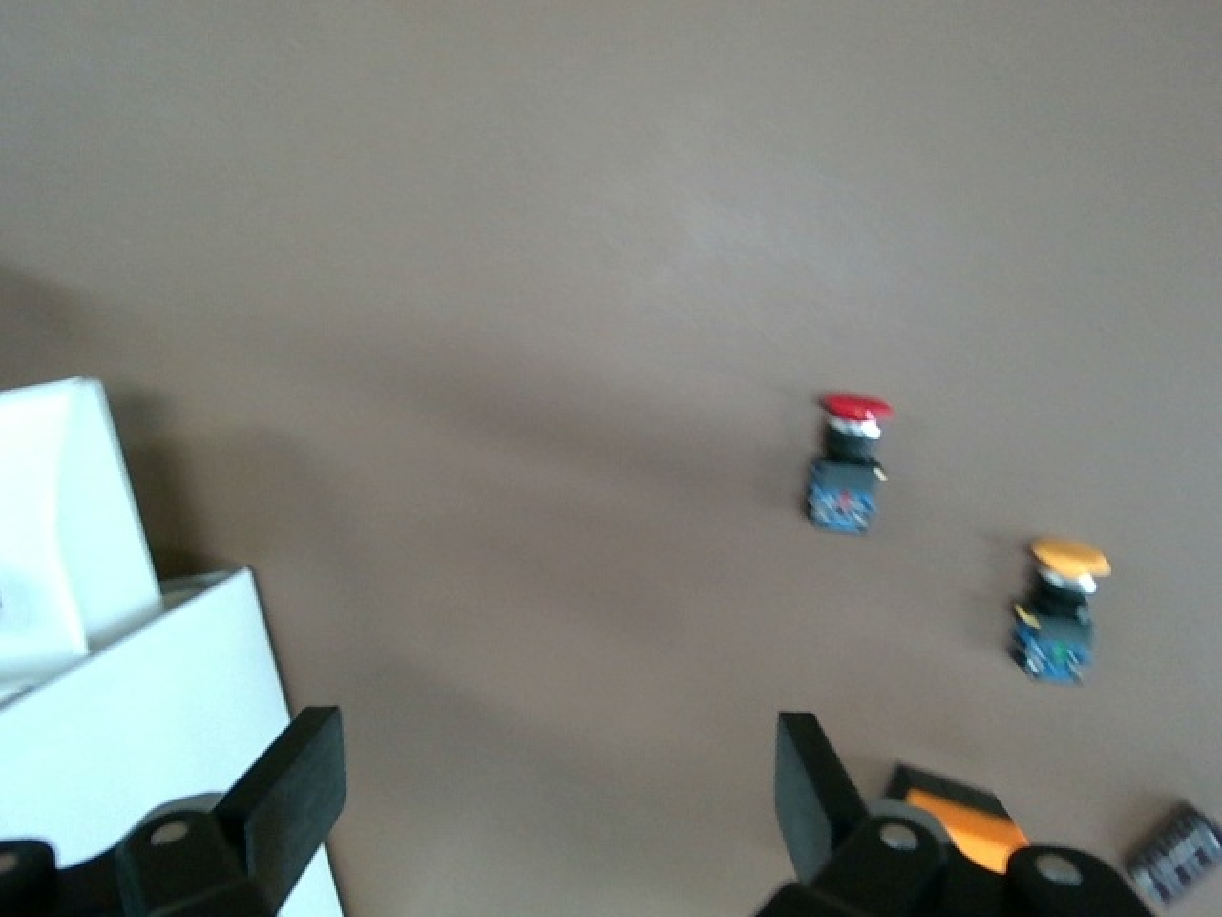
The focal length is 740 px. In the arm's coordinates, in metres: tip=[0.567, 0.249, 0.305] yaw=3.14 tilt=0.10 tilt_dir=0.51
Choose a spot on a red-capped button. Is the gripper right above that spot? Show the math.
Red-capped button: pixel (846, 405)
Where the gripper would land: (637, 474)
Offset right in the picture: about 0.123 m
Offset up in the picture: about 0.045 m
Picture right, in the arm's axes = (cos(yaw), sin(yaw)) = (cos(3.14), sin(3.14)) = (-1.000, 0.002)
Picture up, in the arm's axes = (-sin(yaw), cos(yaw)) = (-0.002, -1.000)
Move = offset right * picture right + offset up * picture up = 0.123 * (-1.000, 0.002) + 0.045 * (-0.002, -1.000) = (-0.123, -0.045) m
New position = tip + move = (0.567, 0.249) + (-0.123, -0.045) = (0.444, 0.204) m
Length of the move = sqrt((-0.123)^2 + (-0.045)^2) = 0.131 m
Lined up (within 0.02 m)? 0.131 >= 0.02, so no
